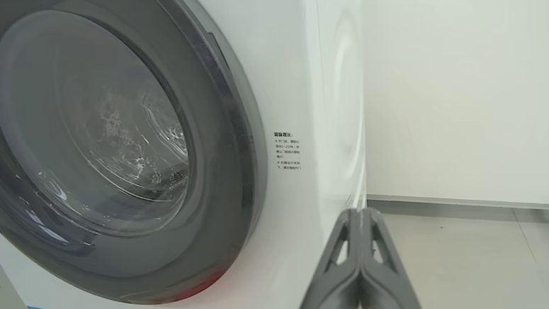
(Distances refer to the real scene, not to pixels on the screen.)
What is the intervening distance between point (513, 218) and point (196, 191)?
3.227ft

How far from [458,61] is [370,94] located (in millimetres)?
241

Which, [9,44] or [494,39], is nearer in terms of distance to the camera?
[9,44]

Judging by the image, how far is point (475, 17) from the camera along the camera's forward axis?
816 mm

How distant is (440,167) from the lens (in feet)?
3.12

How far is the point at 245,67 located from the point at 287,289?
29.5cm

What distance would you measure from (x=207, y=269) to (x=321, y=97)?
25.1cm

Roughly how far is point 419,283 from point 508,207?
51.1 centimetres

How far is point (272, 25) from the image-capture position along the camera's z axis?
1.246 ft

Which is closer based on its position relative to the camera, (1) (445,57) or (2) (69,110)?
(2) (69,110)

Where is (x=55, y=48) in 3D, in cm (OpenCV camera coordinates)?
(-23.6, -11.2, 44.9)

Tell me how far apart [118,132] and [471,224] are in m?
0.94

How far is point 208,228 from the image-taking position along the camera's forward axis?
0.43m

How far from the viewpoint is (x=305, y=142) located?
1.318 feet

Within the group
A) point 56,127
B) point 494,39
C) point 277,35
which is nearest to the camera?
point 277,35

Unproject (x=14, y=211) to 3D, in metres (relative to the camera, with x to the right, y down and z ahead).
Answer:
(-0.350, 0.080, 0.528)

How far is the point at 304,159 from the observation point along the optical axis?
1.337 ft

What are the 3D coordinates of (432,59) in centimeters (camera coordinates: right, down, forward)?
(40.2, -24.6, 88.0)

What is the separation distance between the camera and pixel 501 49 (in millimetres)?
809

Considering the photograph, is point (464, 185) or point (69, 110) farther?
point (464, 185)

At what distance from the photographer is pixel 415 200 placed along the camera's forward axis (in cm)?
101.3

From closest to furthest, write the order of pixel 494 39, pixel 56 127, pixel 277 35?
pixel 277 35
pixel 56 127
pixel 494 39

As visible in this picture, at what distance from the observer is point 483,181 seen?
911mm
